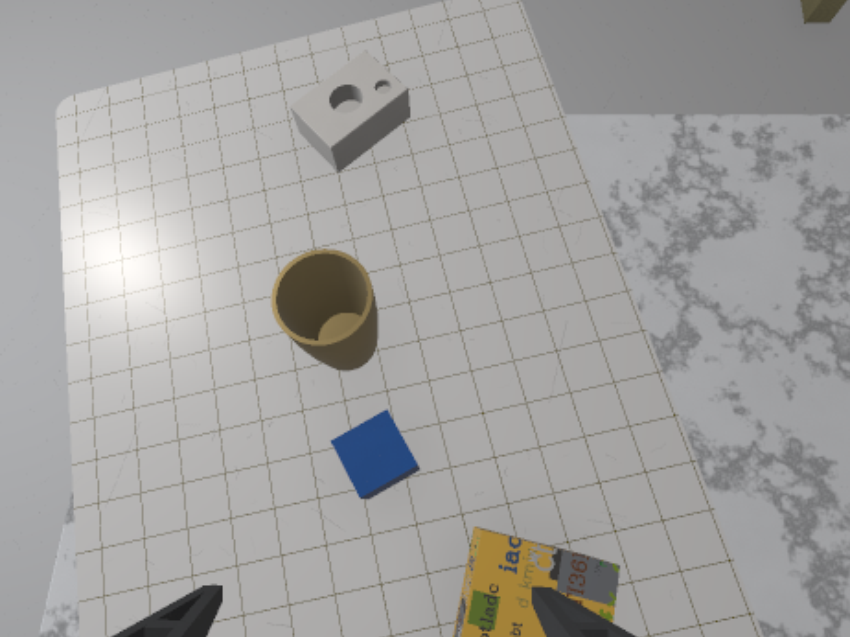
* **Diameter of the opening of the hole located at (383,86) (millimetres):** 11mm
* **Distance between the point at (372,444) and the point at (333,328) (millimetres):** 87mm
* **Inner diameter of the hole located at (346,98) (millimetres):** 23mm
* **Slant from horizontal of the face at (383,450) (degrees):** 0 degrees
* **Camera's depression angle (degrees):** 71 degrees
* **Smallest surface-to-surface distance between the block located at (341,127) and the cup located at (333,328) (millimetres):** 99mm
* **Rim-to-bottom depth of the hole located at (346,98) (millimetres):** 15mm
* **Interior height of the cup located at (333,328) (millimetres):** 75mm
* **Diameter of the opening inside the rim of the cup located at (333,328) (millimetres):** 46mm
